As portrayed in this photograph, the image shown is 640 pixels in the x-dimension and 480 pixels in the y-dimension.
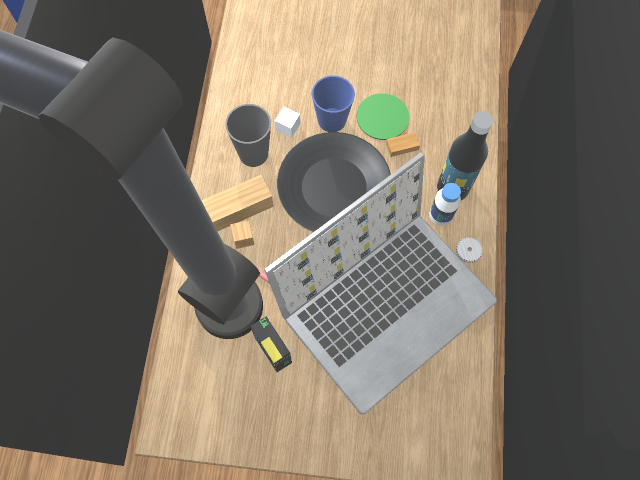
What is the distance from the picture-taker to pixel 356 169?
122.4 cm

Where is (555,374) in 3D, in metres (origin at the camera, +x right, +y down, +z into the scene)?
(0.519, 0.296, 1.472)

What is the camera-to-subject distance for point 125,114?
1.858ft

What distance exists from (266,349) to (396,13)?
0.750 metres

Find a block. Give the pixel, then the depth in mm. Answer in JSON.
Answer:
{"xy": [242, 234], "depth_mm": 1142}

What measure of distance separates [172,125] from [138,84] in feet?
4.565

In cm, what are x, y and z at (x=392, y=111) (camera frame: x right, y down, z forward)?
(13.8, -24.4, 126.9)

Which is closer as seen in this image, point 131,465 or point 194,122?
point 131,465

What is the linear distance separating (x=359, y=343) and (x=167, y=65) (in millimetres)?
1070

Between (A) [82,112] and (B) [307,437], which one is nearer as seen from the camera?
(A) [82,112]

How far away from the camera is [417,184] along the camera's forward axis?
1080 millimetres

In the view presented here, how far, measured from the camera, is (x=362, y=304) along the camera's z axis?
1124mm

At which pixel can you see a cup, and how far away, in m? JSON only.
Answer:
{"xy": [332, 99], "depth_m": 1.249}

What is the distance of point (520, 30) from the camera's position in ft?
7.649

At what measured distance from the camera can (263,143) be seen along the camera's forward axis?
1.149 meters

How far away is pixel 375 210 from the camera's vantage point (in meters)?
1.044

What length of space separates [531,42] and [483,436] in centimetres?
135.5

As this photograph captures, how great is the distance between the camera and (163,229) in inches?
29.82
